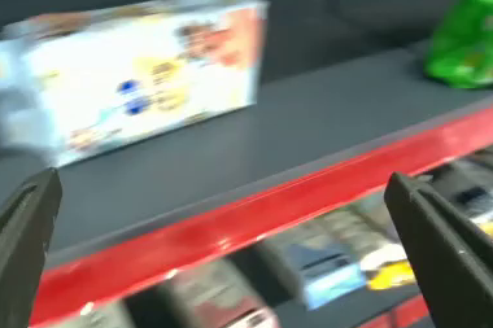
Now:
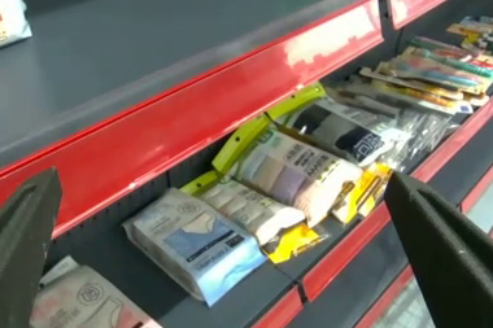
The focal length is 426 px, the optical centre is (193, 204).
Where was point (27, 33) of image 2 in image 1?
[254, 102]
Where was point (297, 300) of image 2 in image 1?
[386, 326]
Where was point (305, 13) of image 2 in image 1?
[445, 117]
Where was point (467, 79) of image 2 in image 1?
out of view
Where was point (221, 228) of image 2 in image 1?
[332, 249]
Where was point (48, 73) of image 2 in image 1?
[266, 139]
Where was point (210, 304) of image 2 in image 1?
[312, 308]
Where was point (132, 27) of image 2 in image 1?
[318, 110]
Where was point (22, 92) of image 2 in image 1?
[253, 151]
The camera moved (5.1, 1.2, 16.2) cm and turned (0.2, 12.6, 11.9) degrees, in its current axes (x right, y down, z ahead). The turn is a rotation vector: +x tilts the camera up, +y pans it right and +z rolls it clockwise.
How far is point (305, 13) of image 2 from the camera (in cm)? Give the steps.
Match in image 1: (445, 117)
Lens distortion: small
Without the rotation = (445, 117) rotated by (-0.2, -12.6, -11.9) degrees = (312, 90)
Disparity in y = 90 − 13 = 77 px
Pixels from centre = 90 − 204 = -114 px
Depth = (focal length × move down − pixels from centre × move ahead) ÷ disparity = (426 × 1.2 − (-114) × 16.2) ÷ 77 = (511.2 − (-1846.8)) ÷ 77 = 2358 ÷ 77 = 30.6 cm
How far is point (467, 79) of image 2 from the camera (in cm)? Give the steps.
Match in image 1: out of view, so can't triangulate
Estimated depth ≈ 101.9 cm
